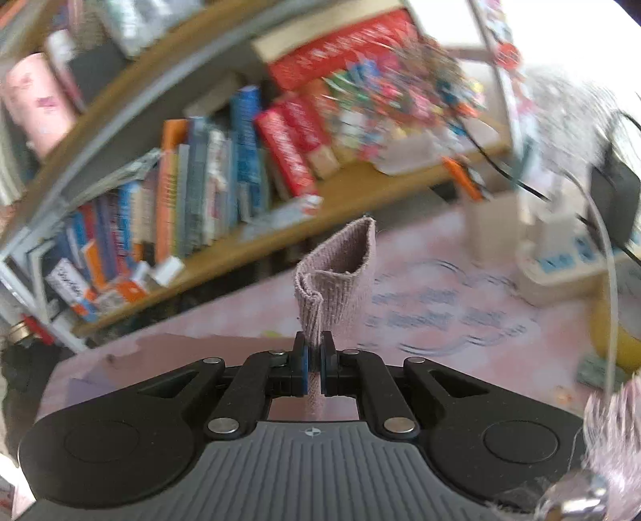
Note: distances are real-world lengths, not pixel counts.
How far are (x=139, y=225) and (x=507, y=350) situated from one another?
0.539 metres

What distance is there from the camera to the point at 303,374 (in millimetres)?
92

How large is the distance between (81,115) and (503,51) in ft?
1.648

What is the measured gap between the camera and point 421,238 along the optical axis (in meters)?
0.312

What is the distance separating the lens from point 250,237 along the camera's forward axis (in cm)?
42.1

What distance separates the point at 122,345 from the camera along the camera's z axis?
0.461 meters

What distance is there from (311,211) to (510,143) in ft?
0.875

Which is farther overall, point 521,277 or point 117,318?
point 117,318

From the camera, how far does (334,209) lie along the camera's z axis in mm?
364

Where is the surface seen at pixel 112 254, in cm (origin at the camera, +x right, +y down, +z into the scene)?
(-37.4, -2.4, 47.6)

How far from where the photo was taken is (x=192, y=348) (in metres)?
0.332

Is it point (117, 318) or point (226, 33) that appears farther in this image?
point (117, 318)

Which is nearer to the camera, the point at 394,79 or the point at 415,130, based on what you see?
the point at 394,79

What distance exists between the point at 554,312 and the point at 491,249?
0.084 m

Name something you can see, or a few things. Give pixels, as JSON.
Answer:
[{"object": "brown sleeve", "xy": [337, 277]}]

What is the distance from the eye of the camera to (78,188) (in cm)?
57.2

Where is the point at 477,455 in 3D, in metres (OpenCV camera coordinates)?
(0.032, 0.036, 0.042)

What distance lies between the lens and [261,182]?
0.414m
